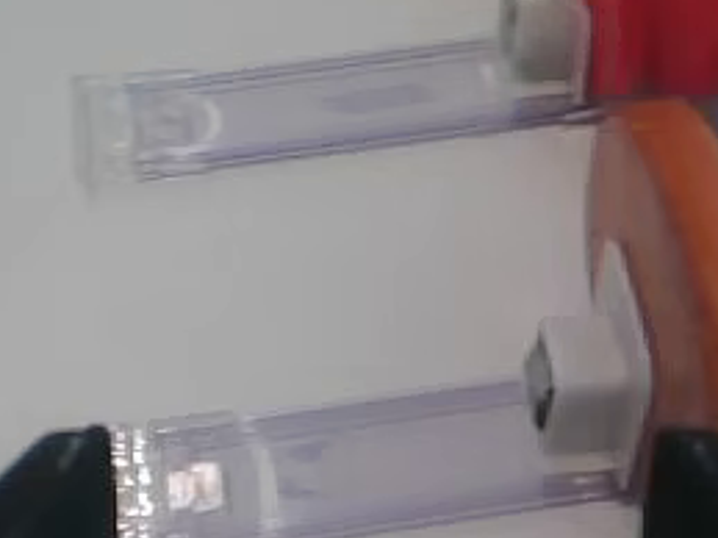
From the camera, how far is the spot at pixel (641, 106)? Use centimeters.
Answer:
about 28.8 cm
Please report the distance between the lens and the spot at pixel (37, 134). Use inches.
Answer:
about 15.7 in
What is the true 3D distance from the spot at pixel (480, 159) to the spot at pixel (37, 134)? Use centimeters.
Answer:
about 13.0 cm
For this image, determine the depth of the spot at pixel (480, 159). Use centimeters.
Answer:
about 39.0 cm
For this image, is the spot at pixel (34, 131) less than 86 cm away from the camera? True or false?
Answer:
true
